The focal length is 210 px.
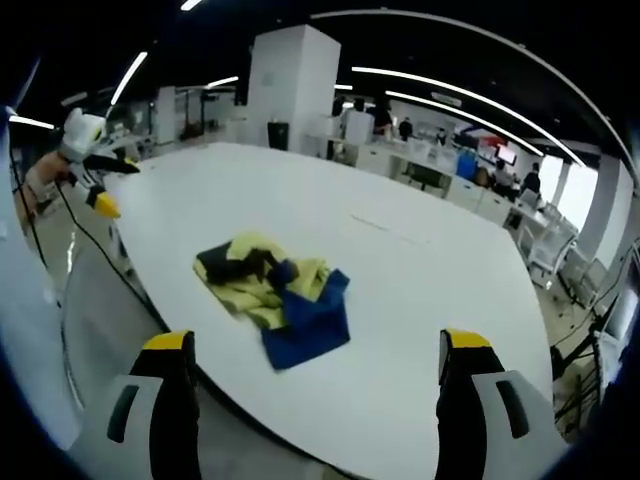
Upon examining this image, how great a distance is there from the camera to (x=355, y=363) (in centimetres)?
26.9

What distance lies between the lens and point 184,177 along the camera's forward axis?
2.791 ft

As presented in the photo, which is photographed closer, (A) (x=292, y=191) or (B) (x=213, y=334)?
(B) (x=213, y=334)

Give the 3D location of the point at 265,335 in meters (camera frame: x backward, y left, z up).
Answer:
(-0.279, 0.073, -0.138)

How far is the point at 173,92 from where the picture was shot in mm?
4212

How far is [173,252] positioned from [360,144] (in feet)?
8.075

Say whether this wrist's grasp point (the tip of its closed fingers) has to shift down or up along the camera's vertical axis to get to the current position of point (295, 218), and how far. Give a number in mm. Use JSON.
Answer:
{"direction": "up", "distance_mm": 118}

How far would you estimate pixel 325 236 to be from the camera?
547mm

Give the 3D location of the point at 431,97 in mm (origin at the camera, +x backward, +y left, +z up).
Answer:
(-4566, -3450, 4271)

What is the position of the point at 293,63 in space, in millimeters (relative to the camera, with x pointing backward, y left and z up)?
(-2162, 311, 2444)

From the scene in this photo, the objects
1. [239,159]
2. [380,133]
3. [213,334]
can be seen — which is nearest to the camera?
[213,334]

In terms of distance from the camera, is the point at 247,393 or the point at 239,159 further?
the point at 239,159

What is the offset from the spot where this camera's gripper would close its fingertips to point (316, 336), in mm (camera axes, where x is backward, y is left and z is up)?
(-170, 11, -90)

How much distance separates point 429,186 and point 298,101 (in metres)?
2.260

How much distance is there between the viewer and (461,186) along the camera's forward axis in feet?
6.100

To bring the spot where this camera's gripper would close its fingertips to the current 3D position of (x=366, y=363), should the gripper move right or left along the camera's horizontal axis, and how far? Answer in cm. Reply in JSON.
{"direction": "right", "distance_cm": 6.3}

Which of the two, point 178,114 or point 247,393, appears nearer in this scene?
point 247,393

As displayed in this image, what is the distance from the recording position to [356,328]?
32.3 centimetres

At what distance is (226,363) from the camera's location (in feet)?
0.792

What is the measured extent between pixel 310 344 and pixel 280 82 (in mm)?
3245

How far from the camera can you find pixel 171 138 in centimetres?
501.1

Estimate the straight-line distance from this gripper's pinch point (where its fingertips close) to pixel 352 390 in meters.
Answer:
0.185

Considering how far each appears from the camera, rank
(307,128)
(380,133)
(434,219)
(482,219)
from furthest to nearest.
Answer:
(380,133) → (307,128) → (482,219) → (434,219)

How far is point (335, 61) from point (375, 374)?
3.939 metres

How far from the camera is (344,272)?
437 millimetres

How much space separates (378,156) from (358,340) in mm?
2382

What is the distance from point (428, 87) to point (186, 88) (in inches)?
285.29
